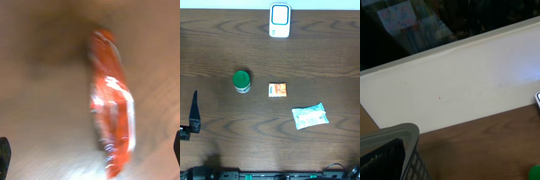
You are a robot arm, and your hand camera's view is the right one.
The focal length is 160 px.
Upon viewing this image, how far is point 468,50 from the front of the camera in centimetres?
64.0

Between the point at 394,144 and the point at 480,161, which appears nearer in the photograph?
the point at 394,144

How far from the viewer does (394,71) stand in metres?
0.710

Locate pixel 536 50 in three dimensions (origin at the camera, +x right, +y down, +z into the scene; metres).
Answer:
(0.350, -0.162, 0.611)

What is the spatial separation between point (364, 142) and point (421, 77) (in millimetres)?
324

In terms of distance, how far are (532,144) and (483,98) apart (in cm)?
28.3

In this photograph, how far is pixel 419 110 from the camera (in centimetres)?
79.2

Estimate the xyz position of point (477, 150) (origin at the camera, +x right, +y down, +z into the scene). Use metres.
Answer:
(0.109, 0.242, 0.636)

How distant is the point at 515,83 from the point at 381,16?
1.959 feet

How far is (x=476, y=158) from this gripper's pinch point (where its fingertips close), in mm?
566

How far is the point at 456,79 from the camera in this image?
702 millimetres

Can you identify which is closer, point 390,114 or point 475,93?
point 475,93

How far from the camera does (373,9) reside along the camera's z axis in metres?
0.635

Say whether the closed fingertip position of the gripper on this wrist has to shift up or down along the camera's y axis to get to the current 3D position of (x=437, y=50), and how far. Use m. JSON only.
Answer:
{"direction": "up", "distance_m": 0.191}

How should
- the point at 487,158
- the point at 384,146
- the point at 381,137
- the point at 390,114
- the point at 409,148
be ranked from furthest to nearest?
the point at 390,114, the point at 487,158, the point at 381,137, the point at 409,148, the point at 384,146

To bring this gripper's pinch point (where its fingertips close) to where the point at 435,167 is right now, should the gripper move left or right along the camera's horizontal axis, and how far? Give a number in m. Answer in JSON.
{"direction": "left", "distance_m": 0.068}

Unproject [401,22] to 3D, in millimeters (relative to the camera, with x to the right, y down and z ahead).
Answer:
(-181, -255, 648)

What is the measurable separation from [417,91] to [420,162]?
37.8cm

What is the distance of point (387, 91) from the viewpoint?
2.482 ft

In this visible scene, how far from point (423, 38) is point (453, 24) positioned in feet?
0.425

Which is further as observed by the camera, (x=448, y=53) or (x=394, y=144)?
(x=448, y=53)

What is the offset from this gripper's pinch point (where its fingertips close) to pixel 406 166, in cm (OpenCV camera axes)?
(-9.9, 11.8, 24.1)

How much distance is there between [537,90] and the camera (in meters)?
0.693

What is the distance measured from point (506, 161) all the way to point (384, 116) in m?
0.588

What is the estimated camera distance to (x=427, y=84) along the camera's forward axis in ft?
2.377

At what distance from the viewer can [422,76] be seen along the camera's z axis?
0.709 metres

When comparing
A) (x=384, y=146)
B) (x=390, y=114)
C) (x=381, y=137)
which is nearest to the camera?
(x=384, y=146)
